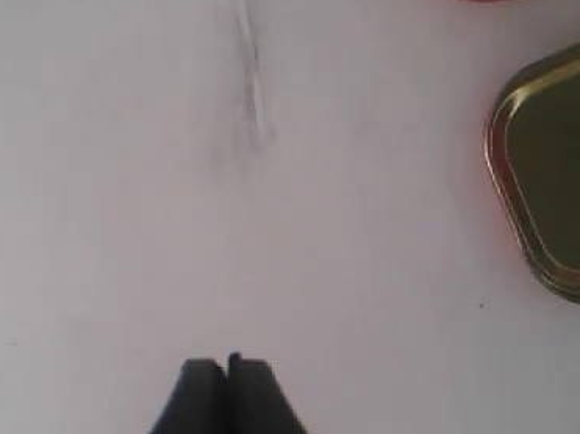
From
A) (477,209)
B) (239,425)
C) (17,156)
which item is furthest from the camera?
(477,209)

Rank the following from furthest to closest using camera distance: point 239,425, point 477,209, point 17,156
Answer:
point 477,209, point 17,156, point 239,425

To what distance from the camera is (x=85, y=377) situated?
0.851 ft

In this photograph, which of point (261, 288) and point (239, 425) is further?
point (261, 288)

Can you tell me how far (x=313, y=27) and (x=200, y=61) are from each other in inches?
1.53

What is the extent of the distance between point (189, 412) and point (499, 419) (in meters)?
0.206

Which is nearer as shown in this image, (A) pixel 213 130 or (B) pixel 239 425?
(B) pixel 239 425

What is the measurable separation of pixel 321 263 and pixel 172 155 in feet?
0.205

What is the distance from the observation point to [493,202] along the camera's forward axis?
271mm

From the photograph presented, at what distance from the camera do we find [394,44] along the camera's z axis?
10.27 inches

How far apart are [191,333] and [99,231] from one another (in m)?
0.047

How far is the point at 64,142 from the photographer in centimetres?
25.1

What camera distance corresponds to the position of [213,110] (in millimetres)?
256

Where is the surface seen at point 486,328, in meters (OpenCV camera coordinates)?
(0.067, 0.038, 0.275)

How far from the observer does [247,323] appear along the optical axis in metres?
0.264

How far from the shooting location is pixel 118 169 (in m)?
0.254

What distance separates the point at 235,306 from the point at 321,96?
77 mm

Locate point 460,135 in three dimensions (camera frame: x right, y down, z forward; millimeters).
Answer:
(57, -28, 267)

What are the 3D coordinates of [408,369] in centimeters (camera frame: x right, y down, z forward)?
(4.1, 5.3, 27.3)

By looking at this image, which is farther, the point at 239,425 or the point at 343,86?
the point at 343,86

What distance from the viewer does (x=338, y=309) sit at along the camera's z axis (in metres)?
0.267

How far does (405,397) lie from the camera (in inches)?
10.76

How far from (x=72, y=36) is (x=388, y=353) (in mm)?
152
